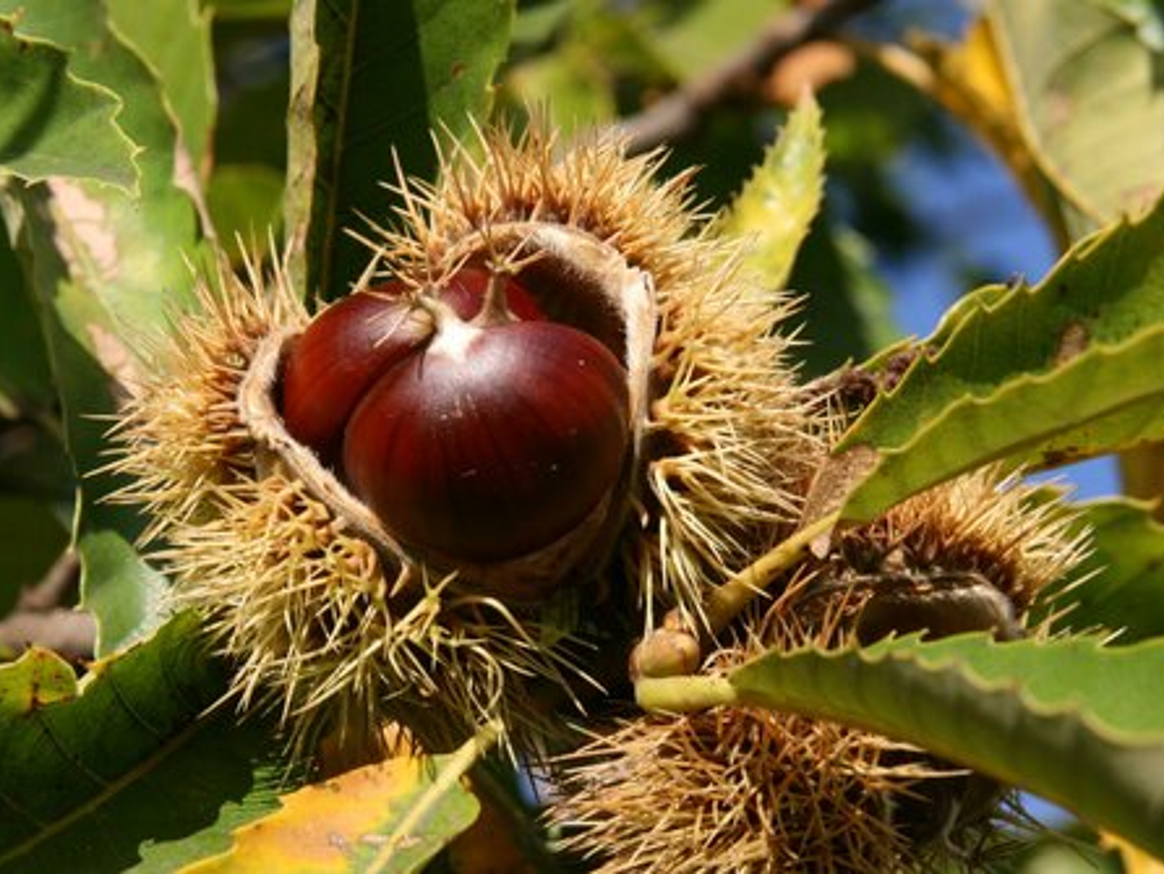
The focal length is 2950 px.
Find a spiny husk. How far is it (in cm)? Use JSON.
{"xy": [429, 609], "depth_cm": 28.4}
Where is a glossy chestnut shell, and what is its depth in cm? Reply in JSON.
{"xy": [463, 416], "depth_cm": 28.2}
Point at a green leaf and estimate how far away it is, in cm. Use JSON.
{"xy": [779, 199], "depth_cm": 34.5}
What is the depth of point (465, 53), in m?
0.330
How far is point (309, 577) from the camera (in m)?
0.284
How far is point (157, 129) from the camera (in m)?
0.345
